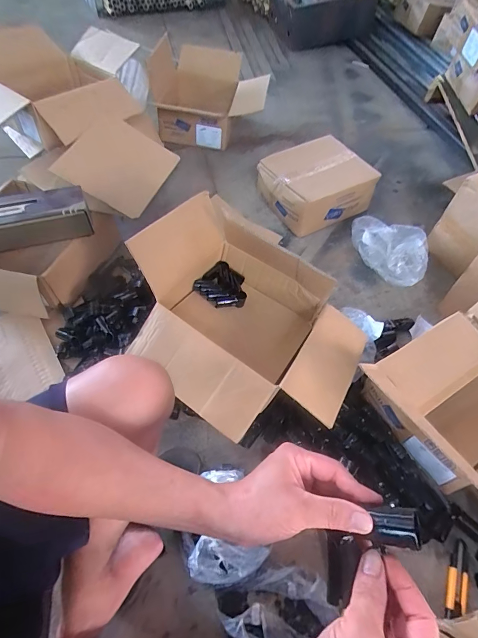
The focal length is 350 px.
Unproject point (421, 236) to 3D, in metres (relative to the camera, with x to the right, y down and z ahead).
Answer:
(0.544, -0.246, 1.051)

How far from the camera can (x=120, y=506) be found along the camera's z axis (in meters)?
0.344

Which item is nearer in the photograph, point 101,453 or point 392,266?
point 101,453

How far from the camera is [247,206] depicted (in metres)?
1.283

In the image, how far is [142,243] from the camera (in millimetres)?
728

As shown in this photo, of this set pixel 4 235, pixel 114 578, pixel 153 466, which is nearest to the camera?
pixel 153 466

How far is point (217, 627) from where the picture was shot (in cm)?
61.7

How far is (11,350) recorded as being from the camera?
0.924m

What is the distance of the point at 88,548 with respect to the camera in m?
0.484

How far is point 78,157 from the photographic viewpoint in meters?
1.119

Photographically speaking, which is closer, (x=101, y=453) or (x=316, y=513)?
(x=316, y=513)

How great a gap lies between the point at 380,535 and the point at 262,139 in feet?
5.111

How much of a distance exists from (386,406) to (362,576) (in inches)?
19.90

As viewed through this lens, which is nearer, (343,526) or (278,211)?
(343,526)

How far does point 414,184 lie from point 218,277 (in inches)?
38.56

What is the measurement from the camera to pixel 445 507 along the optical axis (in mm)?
720

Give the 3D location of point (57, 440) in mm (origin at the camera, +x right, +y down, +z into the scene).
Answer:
(-181, 120, 350)

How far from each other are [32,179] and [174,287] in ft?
2.352

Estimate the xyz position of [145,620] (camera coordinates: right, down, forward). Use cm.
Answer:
(-16.7, 53.8, 62.8)

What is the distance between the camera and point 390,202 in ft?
4.394

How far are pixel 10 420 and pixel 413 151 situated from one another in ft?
6.293

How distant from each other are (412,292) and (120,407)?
94.9cm

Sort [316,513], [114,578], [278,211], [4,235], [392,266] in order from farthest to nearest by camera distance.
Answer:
[278,211] → [392,266] → [4,235] → [114,578] → [316,513]
